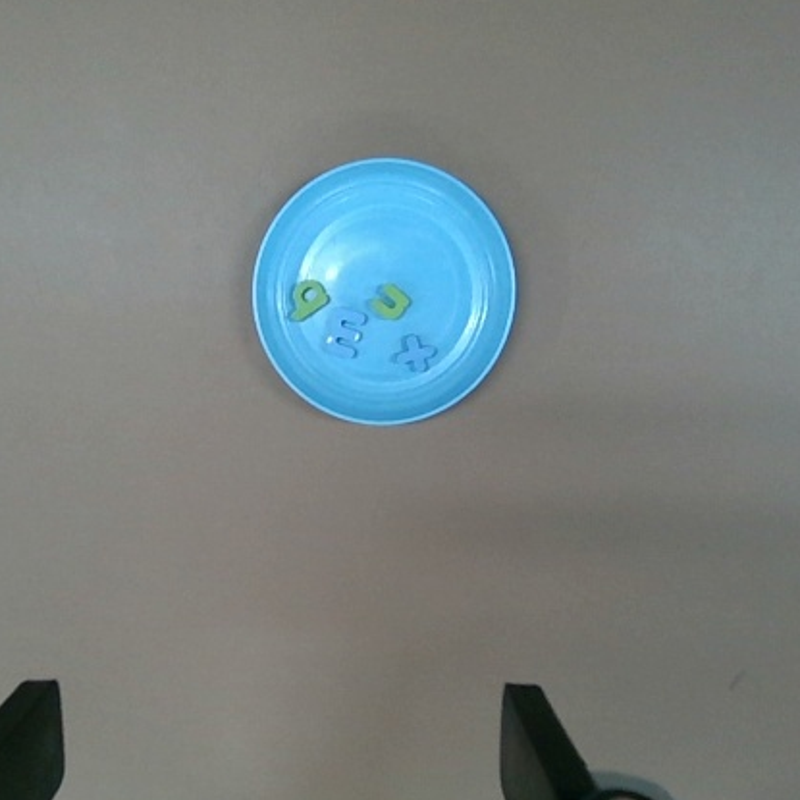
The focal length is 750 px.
The width of the blue plate is 20.1 cm.
The distance between the camera and the blue plate comes out to 57.1 cm.
